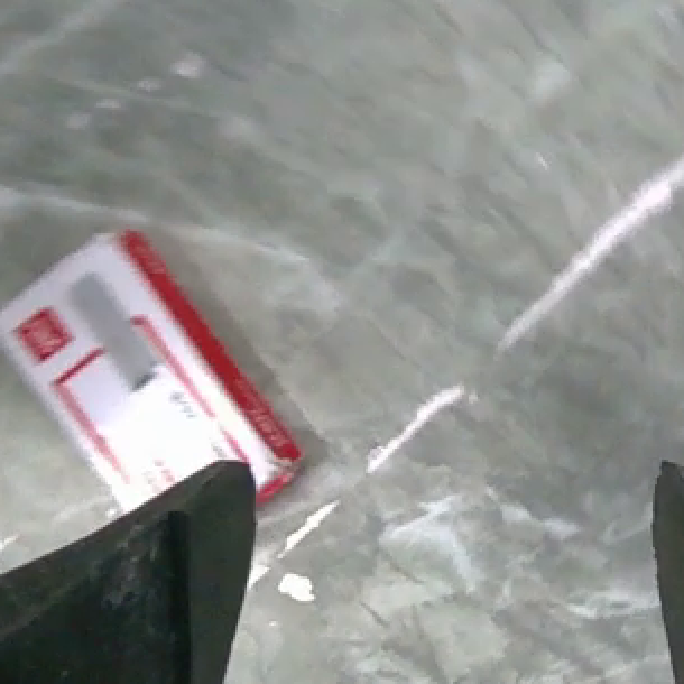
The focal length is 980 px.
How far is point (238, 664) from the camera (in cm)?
24.0
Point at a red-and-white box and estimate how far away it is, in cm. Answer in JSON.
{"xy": [144, 389], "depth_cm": 22.3}
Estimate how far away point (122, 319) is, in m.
0.223
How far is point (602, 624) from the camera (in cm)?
23.4
